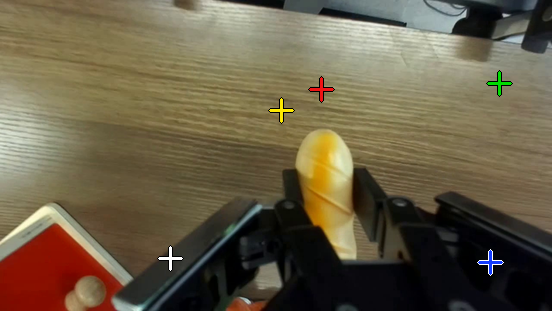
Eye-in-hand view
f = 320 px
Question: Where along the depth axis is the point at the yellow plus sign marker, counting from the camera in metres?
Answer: 0.300

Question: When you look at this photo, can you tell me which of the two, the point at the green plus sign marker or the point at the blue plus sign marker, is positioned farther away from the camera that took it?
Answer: point at the green plus sign marker

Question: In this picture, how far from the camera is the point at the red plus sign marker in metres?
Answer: 0.295

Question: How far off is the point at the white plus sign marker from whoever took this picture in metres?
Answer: 0.092

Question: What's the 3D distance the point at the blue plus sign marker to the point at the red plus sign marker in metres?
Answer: 0.213

